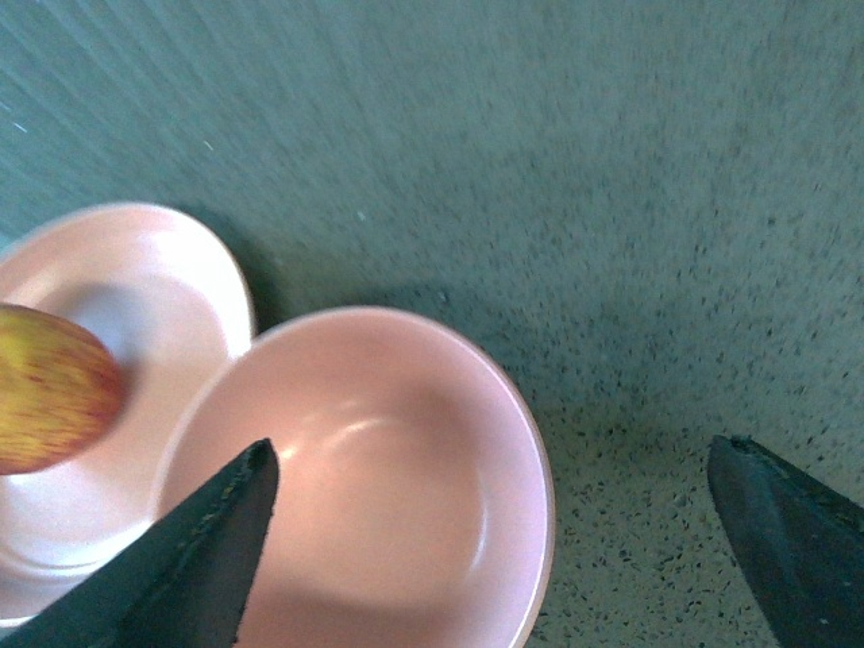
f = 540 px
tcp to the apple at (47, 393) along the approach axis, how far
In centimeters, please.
approximately 10.3 cm
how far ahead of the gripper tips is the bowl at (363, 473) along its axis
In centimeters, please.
approximately 9.2 cm
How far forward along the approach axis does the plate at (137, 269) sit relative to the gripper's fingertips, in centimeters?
approximately 20.1 cm
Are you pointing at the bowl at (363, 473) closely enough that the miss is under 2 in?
nope
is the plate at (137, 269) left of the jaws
yep
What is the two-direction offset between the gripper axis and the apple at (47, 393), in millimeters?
left by 169 mm / down by 64 mm
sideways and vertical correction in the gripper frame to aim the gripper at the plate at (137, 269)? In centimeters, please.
left by 17.5 cm / down by 5.1 cm
